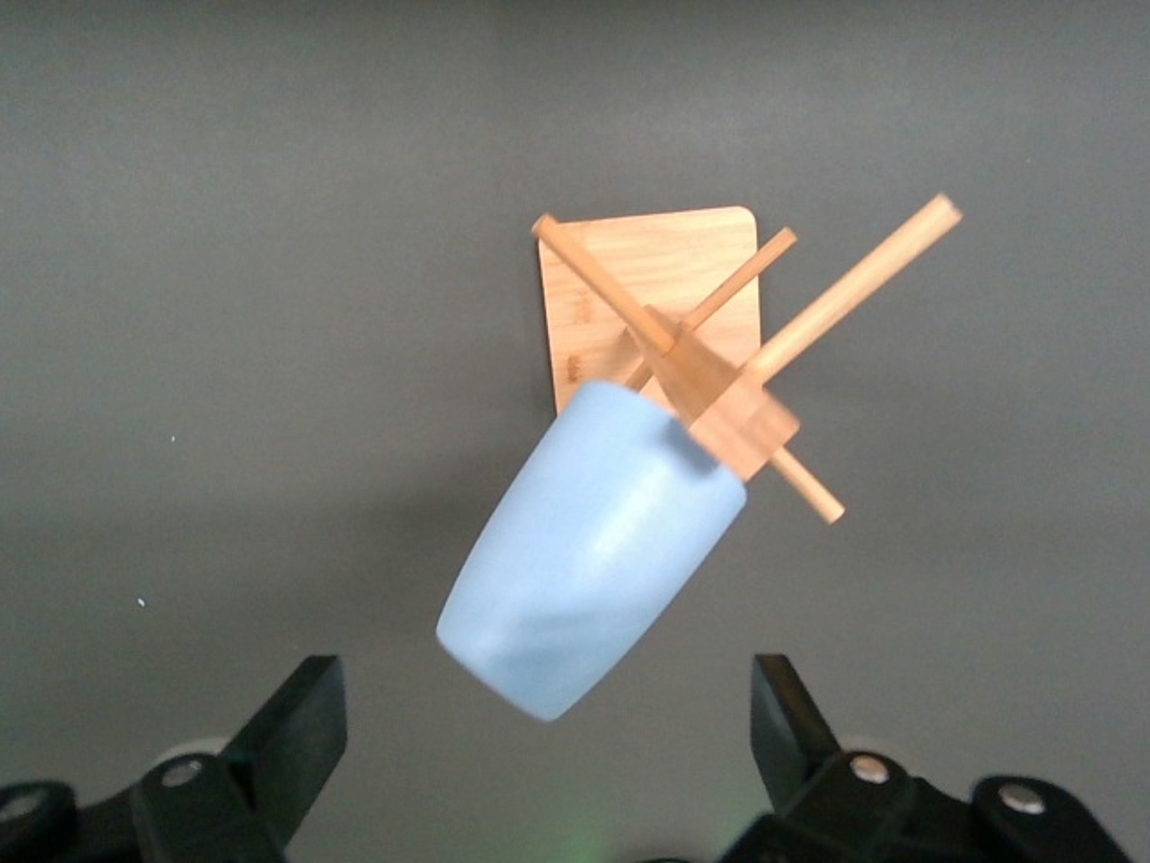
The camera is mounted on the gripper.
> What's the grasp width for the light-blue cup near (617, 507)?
About 7 centimetres
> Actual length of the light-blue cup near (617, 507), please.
About 11 centimetres
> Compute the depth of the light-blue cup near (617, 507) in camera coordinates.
About 23 centimetres
